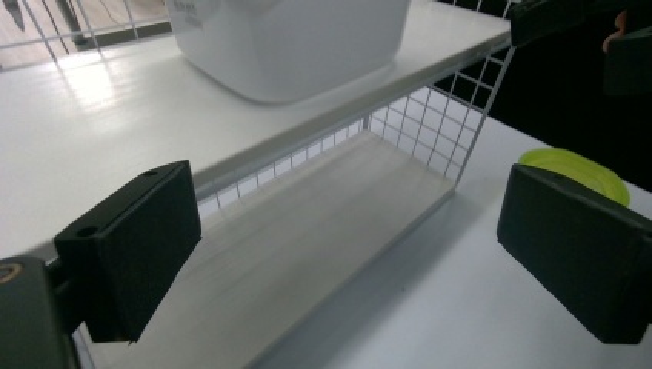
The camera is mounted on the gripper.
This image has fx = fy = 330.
The distance of the surface at (414, 234) from the surface at (114, 97) is about 30 cm.
The distance from the surface at (460, 254) to the surface at (123, 151) is 33 cm.
From the viewpoint of this photo, the surface at (114, 97) is 17 cm away.
Of the surface at (414, 234) and the surface at (123, 151), the camera is farther from the surface at (414, 234).
The camera depth at the surface at (163, 53) is 21 cm.
The distance from the camera to the surface at (39, 159) is 13 cm.
The range from the camera to the surface at (439, 123) is 53 cm.
